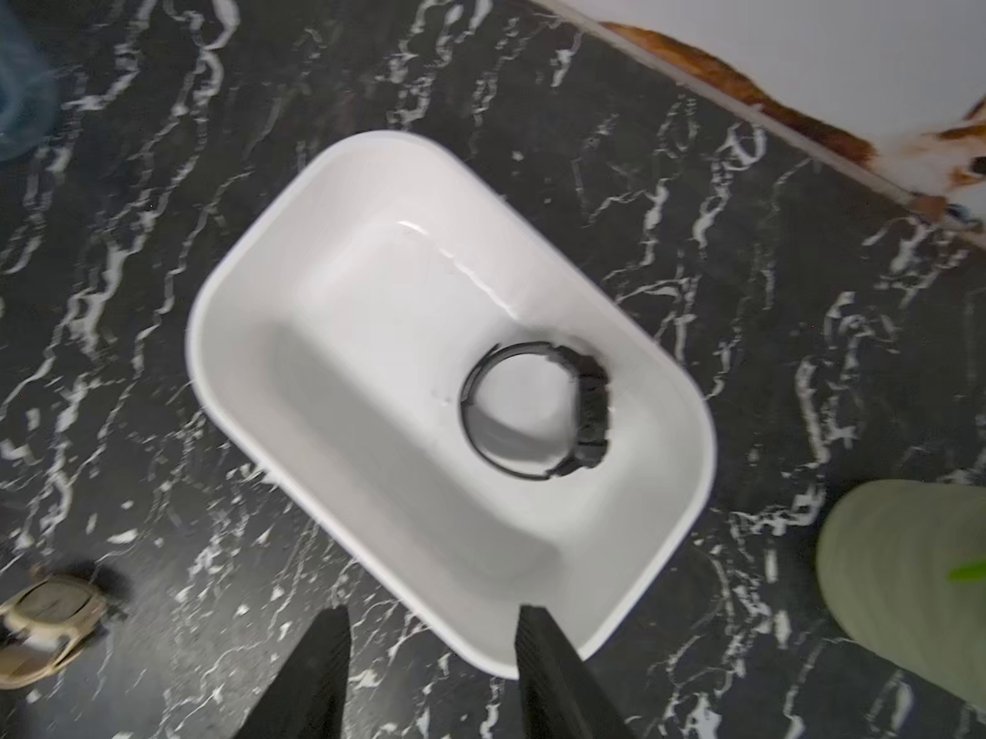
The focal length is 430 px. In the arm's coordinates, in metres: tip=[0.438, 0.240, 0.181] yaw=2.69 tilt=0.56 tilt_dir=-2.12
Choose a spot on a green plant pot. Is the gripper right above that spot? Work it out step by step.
Green plant pot: at (912, 581)
Spot straight below the gripper: (424, 500)
Error right in the picture ≈ 0.243 m
Error up in the picture ≈ -0.030 m
Picture right, in the arm's axes = (cos(yaw), sin(yaw)) = (cos(2.69), sin(2.69)) = (-0.900, 0.436)
Picture up, in the arm's axes = (-sin(yaw), cos(yaw)) = (-0.436, -0.900)
Move = error right × picture right + error up × picture up = 0.243 × (-0.900, 0.436) + (-0.030) × (-0.436, -0.900) = (-0.206, 0.133) m
Goal = tip + move = (0.438, 0.240) + (-0.206, 0.133) = (0.232, 0.373) m
Length of the move = √((-0.206)² + 0.133²) = 0.245 m
Lined up (within 0.02 m)? 0.245 ≥ 0.02, so no
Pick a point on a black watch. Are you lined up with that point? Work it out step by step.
Black watch: at (594, 416)
Spot straight below the gripper: (424, 500)
Error right in the picture ≈ 0.090 m
Error up in the picture ≈ 0.047 m
Picture right, in the arm's axes = (cos(yaw), sin(yaw)) = (cos(2.69), sin(2.69)) = (-0.900, 0.436)
Picture up, in the arm's axes = (-sin(yaw), cos(yaw)) = (-0.436, -0.900)
Move = error right × picture right + error up × picture up = 0.090 × (-0.900, 0.436) + 0.047 × (-0.436, -0.900) = (-0.101, -0.003) m
Goal = tip + move = (0.438, 0.240) + (-0.101, -0.003) = (0.337, 0.237) m
Length of the move = √((-0.101)² + (-0.003)²) = 0.101 m
Lined up (within 0.02 m)? 0.101 ≥ 0.02, so no
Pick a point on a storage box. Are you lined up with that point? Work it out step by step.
Storage box: at (254, 276)
Spot straight below the gripper: (424, 500)
Error right in the picture ≈ -0.089 m
Error up in the picture ≈ 0.113 m
Picture right, in the arm's axes = (cos(yaw), sin(yaw)) = (cos(2.69), sin(2.69)) = (-0.900, 0.436)
Picture up, in the arm's axes = (-sin(yaw), cos(yaw)) = (-0.436, -0.900)
Move = error right × picture right + error up × picture up = -0.089 × (-0.900, 0.436) + 0.113 × (-0.436, -0.900) = (0.031, -0.141) m
Goal = tip + move = (0.438, 0.240) + (0.031, -0.141) = (0.469, 0.099) m
Length of the move = √(0.031² + (-0.141)²) = 0.144 m
Lined up (within 0.02 m)? 0.144 ≥ 0.02, so no
